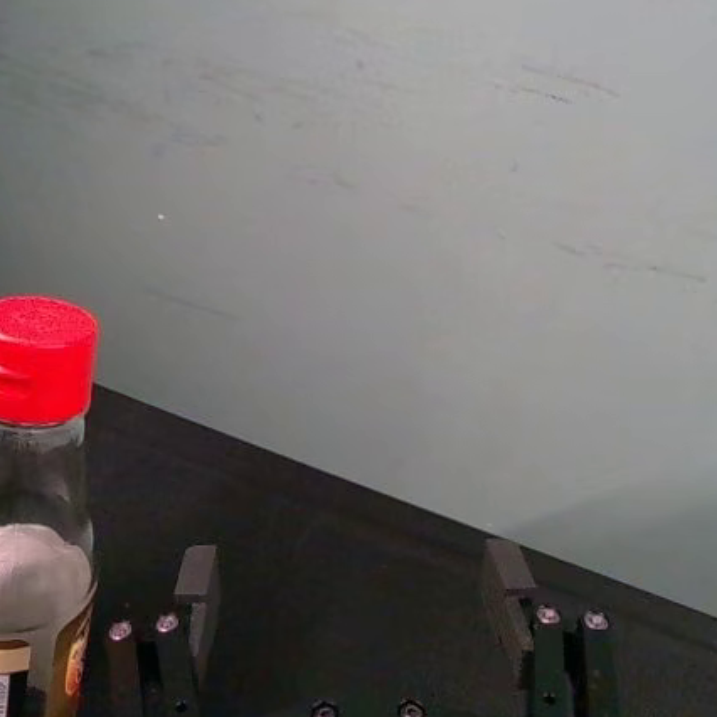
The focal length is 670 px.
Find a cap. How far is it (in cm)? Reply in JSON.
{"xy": [34, 344], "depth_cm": 15.5}
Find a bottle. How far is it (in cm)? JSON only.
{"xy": [9, 576], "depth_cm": 17.5}
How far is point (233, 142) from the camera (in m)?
0.702
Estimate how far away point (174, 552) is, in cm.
33.4
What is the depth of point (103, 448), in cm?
40.1
